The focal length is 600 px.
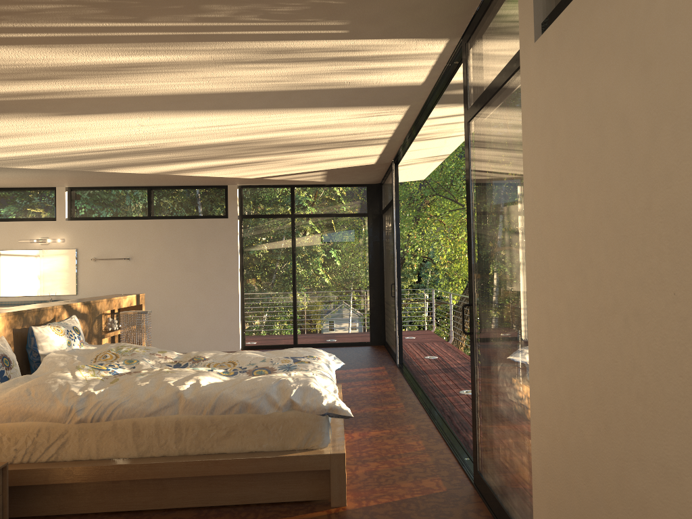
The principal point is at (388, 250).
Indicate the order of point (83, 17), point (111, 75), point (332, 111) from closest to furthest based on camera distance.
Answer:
point (83, 17), point (111, 75), point (332, 111)

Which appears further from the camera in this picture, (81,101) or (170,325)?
(170,325)

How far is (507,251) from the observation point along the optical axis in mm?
2574

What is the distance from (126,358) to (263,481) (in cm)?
145

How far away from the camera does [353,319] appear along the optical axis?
9.14 meters

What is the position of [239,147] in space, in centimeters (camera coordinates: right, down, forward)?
(-126, -87, 508)

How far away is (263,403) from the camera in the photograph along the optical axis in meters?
3.12

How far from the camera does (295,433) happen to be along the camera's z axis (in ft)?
10.2

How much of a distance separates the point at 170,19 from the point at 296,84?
120 centimetres

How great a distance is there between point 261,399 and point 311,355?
1.16 meters

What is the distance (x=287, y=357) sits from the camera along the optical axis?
404 centimetres

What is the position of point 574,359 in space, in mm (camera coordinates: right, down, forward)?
(559, 326, 1792)

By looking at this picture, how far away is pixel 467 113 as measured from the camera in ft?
10.6

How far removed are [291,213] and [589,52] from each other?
7728mm

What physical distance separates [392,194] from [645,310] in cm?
605

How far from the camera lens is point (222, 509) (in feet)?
9.90

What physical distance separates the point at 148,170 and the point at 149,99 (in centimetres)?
207

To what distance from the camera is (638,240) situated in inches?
55.0

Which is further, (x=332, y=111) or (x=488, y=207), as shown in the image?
(x=332, y=111)

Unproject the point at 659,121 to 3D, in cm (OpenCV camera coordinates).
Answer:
(59, -28, 130)

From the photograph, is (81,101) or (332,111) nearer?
(81,101)

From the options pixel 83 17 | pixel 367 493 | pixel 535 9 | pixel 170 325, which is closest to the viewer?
pixel 535 9

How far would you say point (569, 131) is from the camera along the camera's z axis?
1791 mm
